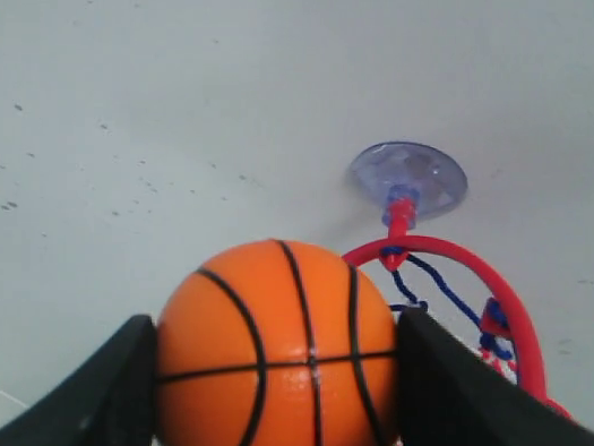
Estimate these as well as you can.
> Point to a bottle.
There isn't a bottle in this view.
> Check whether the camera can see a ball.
Yes
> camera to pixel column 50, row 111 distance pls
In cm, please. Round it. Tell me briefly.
Roughly 22 cm from the viewpoint.
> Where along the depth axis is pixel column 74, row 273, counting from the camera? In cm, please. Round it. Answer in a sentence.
Its depth is about 34 cm.
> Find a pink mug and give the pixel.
I can't find the pink mug in this picture.
